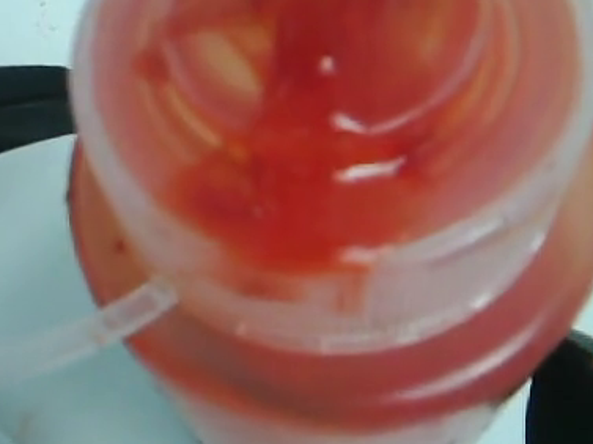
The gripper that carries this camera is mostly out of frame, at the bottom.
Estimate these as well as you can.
Fingertips to the bottle near [354, 334], what's the distance (centimeters)? Roughly is fine.
Answer:
approximately 5 cm
